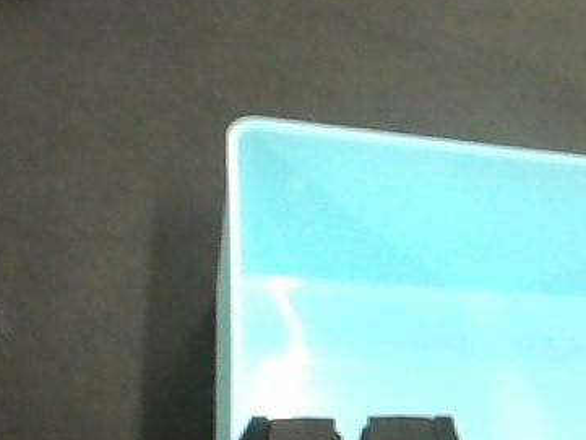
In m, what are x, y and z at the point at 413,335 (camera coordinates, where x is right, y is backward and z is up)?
(0.063, -0.420, -0.061)

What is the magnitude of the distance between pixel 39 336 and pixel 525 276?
0.254 metres

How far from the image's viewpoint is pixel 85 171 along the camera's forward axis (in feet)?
1.506

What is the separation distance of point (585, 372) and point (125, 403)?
0.239 meters

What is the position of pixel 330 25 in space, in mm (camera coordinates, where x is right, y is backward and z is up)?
(29, -613, 147)

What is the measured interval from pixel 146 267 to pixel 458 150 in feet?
0.557

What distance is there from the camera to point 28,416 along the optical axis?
354mm

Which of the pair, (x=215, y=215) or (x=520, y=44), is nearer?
(x=215, y=215)

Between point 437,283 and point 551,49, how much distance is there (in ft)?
1.010

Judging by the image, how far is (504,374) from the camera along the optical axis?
41.5cm

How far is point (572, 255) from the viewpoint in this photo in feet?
1.412

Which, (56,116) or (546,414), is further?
(56,116)

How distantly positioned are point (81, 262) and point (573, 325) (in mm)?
268

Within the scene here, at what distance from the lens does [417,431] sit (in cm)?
10.2

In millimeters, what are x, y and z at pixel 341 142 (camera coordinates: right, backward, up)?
(22, -362, 35)

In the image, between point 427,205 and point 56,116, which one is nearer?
point 427,205

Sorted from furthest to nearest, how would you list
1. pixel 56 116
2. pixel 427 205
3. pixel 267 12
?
pixel 267 12, pixel 56 116, pixel 427 205

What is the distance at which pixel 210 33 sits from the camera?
57.3 centimetres

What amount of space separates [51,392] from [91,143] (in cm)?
16.5

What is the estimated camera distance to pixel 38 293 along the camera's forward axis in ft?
1.306

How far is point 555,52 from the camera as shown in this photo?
0.654 m

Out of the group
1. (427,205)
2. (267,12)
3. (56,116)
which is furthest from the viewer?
(267,12)

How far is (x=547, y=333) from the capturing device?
43.8 centimetres
